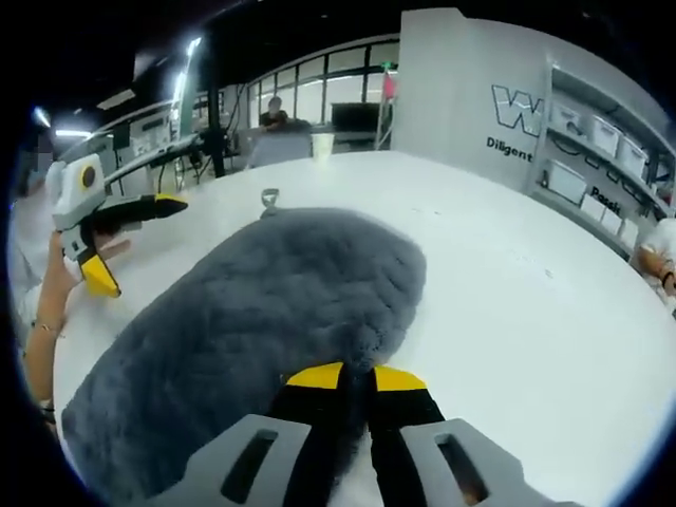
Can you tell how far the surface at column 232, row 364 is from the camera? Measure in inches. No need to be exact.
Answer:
Looks like 4 in.
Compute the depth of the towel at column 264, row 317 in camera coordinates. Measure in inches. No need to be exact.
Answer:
5 in, roughly.
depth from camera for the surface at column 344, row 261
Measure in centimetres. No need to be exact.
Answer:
Depth: 15 cm.
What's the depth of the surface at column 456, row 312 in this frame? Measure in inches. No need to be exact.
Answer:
7 in, roughly.
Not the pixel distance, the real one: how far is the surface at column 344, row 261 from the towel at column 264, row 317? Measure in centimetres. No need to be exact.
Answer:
About 6 cm apart.
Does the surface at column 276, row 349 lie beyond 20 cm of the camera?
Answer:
No
